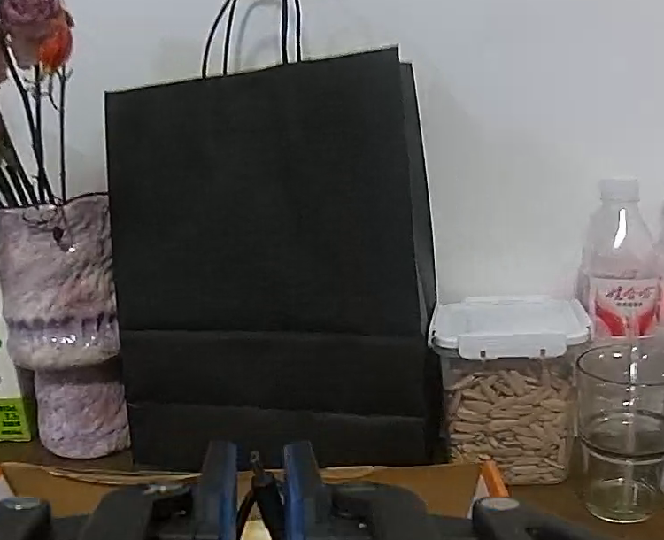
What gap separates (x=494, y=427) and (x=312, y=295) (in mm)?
166

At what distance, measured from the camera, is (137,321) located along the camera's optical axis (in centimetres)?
52.4

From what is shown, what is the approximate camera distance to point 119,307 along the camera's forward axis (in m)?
0.525

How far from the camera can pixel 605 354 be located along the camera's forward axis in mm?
451

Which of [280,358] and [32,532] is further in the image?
[280,358]

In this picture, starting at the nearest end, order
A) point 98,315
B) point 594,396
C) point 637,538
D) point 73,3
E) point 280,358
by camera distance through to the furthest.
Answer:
1. point 637,538
2. point 594,396
3. point 280,358
4. point 98,315
5. point 73,3

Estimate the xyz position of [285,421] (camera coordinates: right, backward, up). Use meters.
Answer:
(-0.035, -0.500, -0.117)

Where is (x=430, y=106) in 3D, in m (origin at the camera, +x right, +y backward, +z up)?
(0.085, -0.544, 0.138)

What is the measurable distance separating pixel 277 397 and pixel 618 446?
259 mm

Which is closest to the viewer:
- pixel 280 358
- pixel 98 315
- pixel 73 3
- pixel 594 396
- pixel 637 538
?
pixel 637 538

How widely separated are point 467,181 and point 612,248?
0.443 feet

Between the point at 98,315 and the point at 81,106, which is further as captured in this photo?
the point at 81,106

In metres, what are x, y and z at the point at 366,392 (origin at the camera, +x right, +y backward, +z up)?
(0.026, -0.480, -0.090)

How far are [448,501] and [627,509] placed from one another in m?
0.142

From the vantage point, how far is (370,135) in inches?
17.52

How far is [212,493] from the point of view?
0.099 meters

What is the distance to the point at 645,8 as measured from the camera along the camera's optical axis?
0.480 m

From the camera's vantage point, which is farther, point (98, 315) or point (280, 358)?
point (98, 315)

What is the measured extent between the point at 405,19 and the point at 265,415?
13.77 inches

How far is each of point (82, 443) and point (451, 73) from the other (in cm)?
46.6

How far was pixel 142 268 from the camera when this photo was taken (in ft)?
1.693

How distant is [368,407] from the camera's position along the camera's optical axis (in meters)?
0.481

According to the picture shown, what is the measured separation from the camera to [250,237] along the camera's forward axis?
19.33 inches
